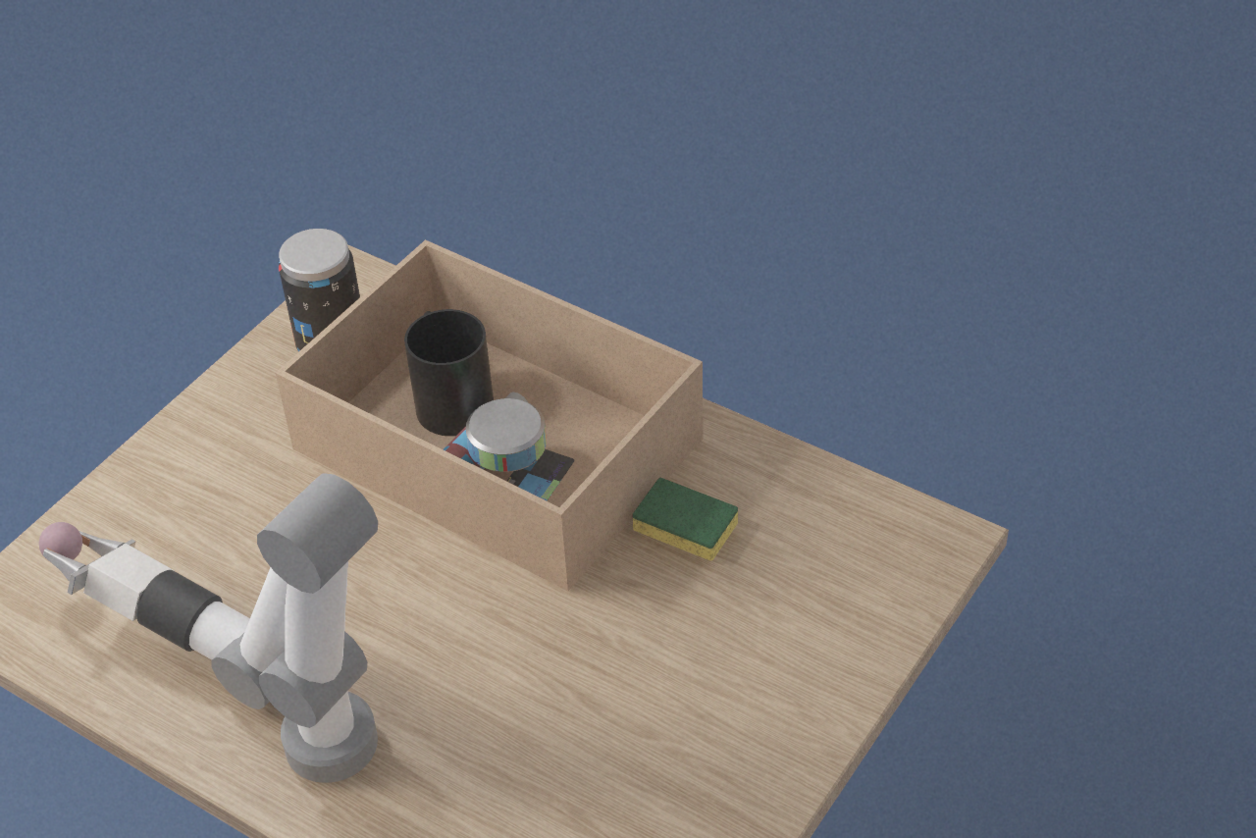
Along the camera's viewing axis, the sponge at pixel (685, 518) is 2.0 m out.
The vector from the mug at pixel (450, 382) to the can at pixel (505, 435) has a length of 0.1 m.
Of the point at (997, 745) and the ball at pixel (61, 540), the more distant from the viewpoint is the point at (997, 745).
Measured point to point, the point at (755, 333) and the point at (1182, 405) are 0.7 m apart.
